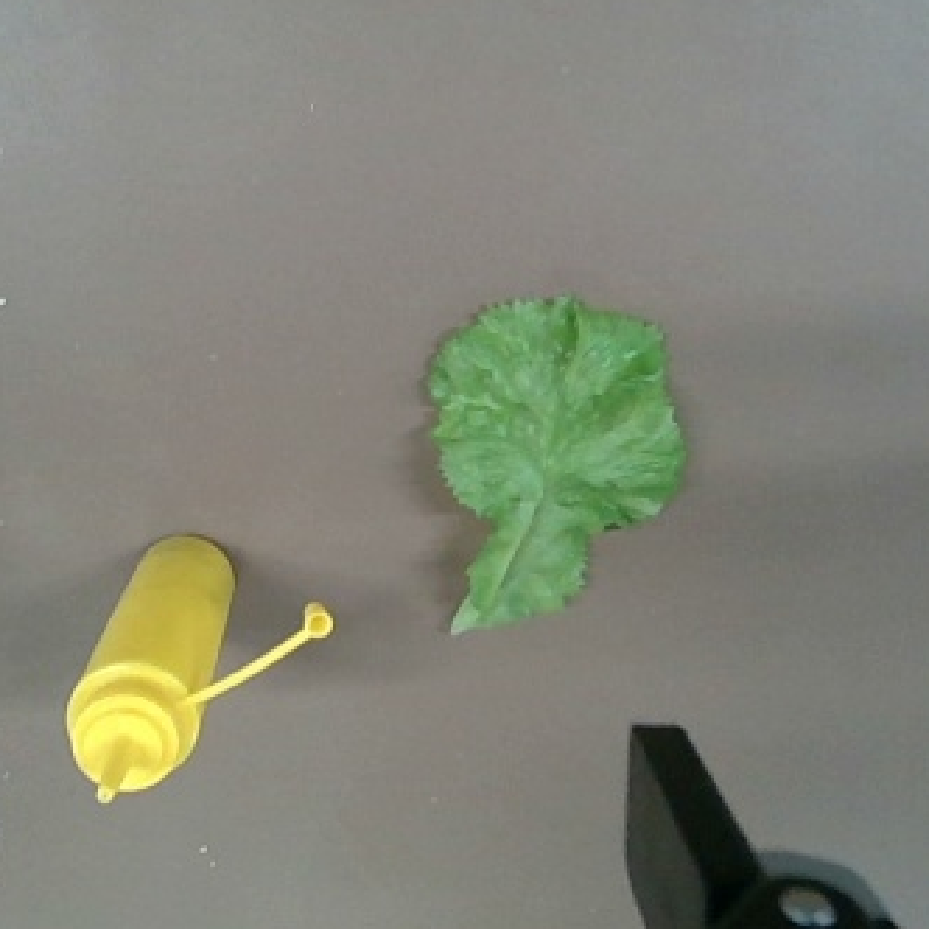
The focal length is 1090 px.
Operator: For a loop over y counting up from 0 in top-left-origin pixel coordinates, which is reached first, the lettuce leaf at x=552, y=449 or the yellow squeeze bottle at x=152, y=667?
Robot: The lettuce leaf
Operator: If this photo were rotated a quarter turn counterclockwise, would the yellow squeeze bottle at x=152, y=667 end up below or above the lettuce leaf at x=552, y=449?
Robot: Below
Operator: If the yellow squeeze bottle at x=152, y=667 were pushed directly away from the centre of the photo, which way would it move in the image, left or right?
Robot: Left
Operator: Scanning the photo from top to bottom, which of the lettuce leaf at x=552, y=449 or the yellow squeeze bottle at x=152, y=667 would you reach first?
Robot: The lettuce leaf
